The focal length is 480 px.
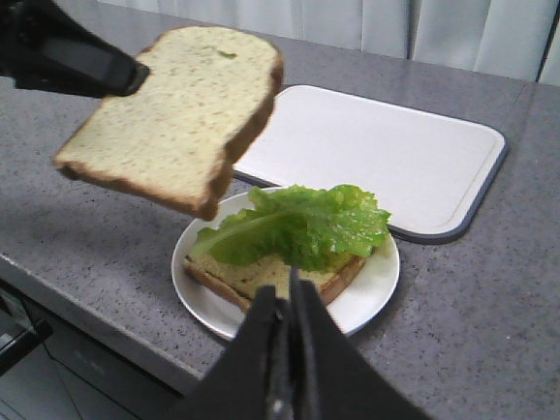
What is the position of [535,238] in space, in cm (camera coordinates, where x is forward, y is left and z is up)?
(43.3, -22.9, -2.5)

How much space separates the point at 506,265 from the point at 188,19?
82.3 centimetres

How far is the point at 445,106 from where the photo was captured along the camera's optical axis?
2.111 ft

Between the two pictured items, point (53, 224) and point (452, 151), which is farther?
point (452, 151)

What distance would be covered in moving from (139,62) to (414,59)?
581 millimetres

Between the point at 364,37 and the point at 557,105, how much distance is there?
318 millimetres

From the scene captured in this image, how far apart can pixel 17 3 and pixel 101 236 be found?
22.7 centimetres

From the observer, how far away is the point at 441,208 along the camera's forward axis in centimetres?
45.9

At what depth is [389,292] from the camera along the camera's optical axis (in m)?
0.356

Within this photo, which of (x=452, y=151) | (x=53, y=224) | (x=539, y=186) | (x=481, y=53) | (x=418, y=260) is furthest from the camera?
(x=481, y=53)

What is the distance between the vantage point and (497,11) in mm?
675

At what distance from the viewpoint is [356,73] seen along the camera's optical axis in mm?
744

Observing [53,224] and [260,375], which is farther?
[53,224]

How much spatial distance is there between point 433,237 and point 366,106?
0.267m

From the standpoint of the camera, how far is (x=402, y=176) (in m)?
0.504

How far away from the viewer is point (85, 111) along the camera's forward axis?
65.5 centimetres

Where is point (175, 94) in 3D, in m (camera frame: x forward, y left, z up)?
(0.292, 0.064, 0.071)

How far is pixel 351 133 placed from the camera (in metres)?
0.580

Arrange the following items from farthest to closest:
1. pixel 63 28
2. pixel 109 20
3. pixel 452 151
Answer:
pixel 109 20 → pixel 452 151 → pixel 63 28

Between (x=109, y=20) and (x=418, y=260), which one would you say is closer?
(x=418, y=260)

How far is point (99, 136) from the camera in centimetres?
27.9

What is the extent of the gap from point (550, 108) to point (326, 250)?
44.4 centimetres

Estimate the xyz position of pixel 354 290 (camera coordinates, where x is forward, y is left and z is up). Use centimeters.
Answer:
(37.9, -5.8, -6.3)
